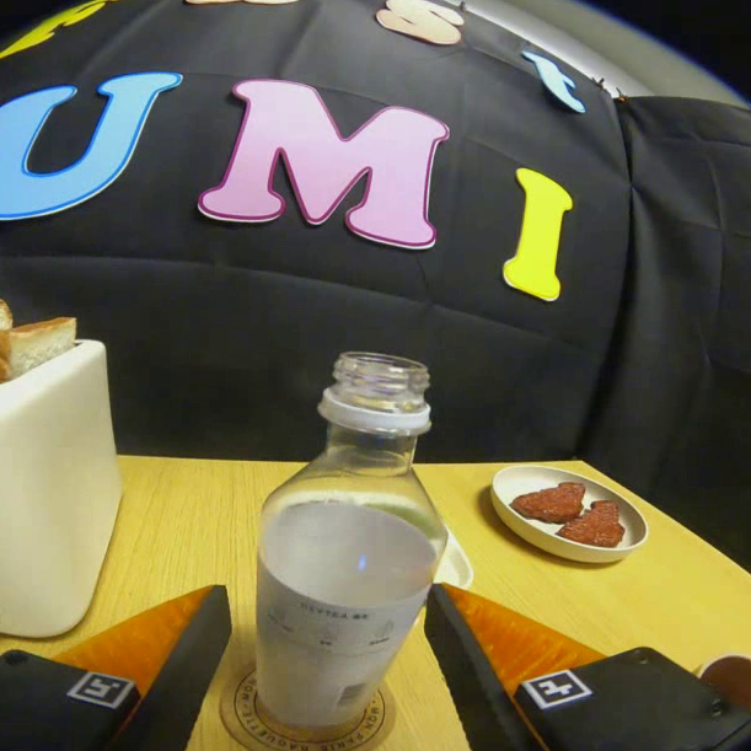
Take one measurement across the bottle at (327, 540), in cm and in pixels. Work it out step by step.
True size: about 5.3 cm
Endpoints: (261, 539), (445, 542)
Size in the image = sqrt((445 - 261)^2 + (542 - 539)^2) = 184 px
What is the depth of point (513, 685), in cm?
7.2
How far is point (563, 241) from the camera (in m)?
0.62
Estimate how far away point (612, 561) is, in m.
0.32
